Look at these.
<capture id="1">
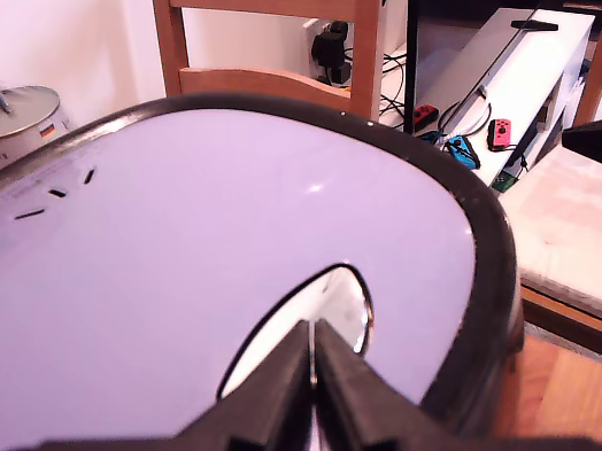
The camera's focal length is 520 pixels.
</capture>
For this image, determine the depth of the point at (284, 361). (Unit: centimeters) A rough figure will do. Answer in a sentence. It's roughly 11cm from the lens.
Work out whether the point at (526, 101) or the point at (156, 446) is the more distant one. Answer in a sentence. The more distant is the point at (526, 101).
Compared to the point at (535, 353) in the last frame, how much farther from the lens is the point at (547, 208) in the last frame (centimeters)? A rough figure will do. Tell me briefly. 40cm more distance.
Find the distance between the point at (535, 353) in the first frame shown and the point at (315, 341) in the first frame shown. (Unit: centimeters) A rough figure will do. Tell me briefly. roughly 26cm
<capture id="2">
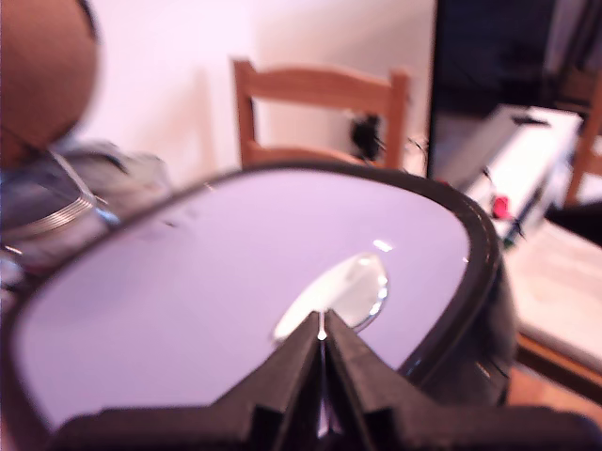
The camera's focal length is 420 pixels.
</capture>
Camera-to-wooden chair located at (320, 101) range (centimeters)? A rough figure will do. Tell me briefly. Maybe 58cm.
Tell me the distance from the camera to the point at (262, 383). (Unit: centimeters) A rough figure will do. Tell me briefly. About 9cm from the camera.
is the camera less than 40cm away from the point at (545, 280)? No
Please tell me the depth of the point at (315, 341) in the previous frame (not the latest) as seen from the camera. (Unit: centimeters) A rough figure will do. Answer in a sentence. That's 12cm.
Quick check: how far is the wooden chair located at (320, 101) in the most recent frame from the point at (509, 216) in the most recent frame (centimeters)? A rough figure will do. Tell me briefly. Estimated: 56cm.
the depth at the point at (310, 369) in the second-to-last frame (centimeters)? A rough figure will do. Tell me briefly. Somewhere near 12cm.
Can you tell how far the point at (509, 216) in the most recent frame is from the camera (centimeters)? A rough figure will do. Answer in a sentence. The camera is 92cm from the point at (509, 216) in the most recent frame.
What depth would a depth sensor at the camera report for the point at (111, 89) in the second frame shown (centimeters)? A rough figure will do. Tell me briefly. Somewhere near 56cm.
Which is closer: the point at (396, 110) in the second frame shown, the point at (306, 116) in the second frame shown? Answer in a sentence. The point at (396, 110) in the second frame shown is the nearer one.
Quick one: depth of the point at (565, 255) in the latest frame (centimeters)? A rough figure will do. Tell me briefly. Looks like 75cm.
